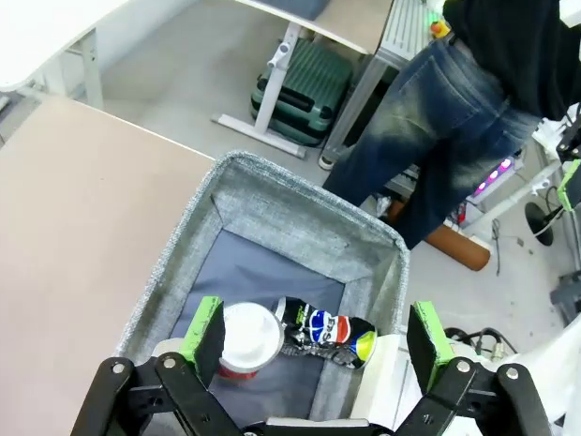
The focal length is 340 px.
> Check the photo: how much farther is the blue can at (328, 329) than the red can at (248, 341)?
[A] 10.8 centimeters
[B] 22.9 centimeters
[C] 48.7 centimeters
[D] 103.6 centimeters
A
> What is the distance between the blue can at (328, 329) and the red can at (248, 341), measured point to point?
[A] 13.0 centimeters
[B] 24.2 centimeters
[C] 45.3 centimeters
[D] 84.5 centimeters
A
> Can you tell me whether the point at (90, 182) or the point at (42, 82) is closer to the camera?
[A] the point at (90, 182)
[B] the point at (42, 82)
A
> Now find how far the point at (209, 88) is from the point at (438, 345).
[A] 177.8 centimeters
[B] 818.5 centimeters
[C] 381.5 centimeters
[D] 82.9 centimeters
A
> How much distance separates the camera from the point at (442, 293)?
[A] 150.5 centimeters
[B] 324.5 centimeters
A
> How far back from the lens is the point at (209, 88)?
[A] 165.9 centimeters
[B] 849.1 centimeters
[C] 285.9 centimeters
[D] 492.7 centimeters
A
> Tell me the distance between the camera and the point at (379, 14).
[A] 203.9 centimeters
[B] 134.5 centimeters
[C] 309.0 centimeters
B
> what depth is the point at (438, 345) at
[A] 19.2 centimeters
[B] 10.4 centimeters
B
